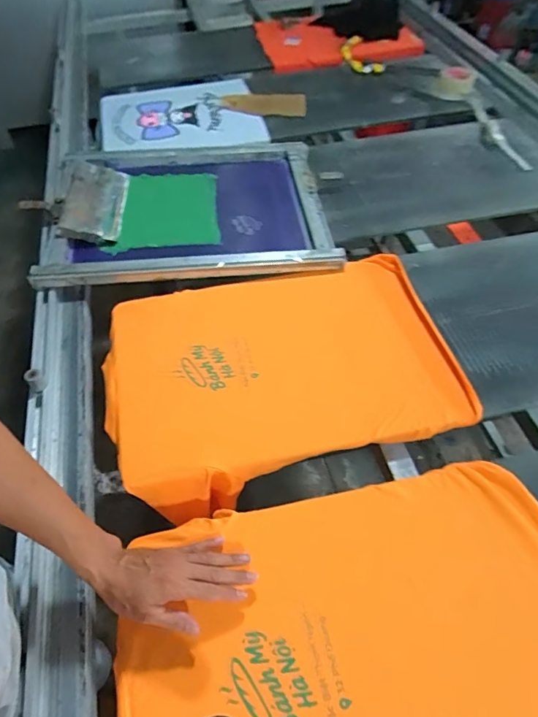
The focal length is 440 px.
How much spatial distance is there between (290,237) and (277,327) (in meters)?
0.226

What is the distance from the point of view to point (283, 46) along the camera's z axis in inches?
65.73

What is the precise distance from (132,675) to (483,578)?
0.441 m

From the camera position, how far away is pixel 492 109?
125.2 centimetres

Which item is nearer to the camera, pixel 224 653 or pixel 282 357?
pixel 224 653

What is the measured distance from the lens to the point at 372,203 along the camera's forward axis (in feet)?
3.492

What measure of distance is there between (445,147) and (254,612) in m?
1.201

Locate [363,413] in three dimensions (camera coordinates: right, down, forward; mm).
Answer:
(147, 89, 686)

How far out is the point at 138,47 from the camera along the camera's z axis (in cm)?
168.8

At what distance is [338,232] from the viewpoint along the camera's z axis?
1.033 meters

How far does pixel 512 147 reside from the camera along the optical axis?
1163 mm

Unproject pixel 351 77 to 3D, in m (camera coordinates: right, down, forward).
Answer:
(0.247, -0.838, 1.460)

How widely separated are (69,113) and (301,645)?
1.411 meters

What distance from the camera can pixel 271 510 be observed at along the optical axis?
59.6 cm

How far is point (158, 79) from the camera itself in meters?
1.572

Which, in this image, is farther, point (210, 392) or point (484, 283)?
point (484, 283)

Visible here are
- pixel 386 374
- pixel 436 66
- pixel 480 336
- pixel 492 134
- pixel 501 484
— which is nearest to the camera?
pixel 501 484

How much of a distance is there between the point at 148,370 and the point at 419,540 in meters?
0.498

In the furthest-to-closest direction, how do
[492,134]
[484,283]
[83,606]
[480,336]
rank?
[492,134], [484,283], [480,336], [83,606]

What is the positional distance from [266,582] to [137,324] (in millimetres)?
505

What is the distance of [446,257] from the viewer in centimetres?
94.0

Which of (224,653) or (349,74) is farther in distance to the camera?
(349,74)

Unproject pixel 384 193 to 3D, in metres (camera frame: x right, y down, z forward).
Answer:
(0.267, -0.377, 1.097)
